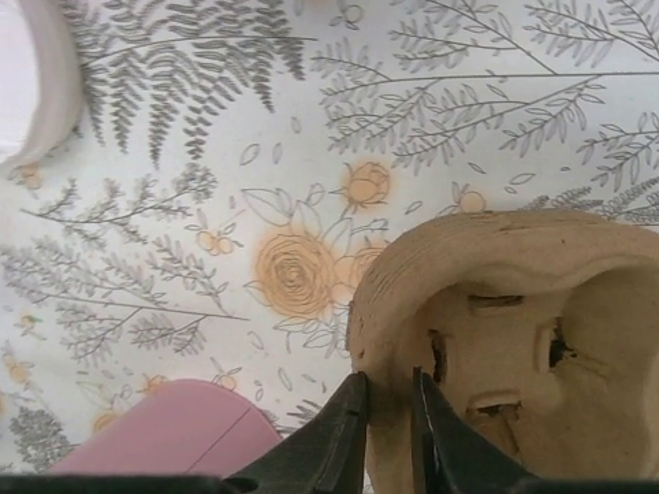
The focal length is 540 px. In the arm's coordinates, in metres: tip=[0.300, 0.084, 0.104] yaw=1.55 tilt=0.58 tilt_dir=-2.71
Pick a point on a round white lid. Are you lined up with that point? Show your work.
Round white lid: pixel (18, 73)
Where the gripper would land: (389, 384)
Offset right in the image ≈ -0.199 m
Offset up in the image ≈ 0.089 m
Image right, in the arm's axes = (cos(yaw), sin(yaw)) = (cos(1.55), sin(1.55)) = (0.021, 1.000)
Image up, in the arm's axes = (-sin(yaw), cos(yaw)) = (-1.000, 0.021)
Move = offset right × image right + offset up × image up = -0.199 × (0.021, 1.000) + 0.089 × (-1.000, 0.021) = (-0.093, -0.197) m
Goal = tip + move = (0.300, 0.084) + (-0.093, -0.197) = (0.207, -0.113) m
Length of the move = √((-0.093)² + (-0.197)²) = 0.218 m
Lined up (within 0.02 m)? 0.218 ≥ 0.02, so no
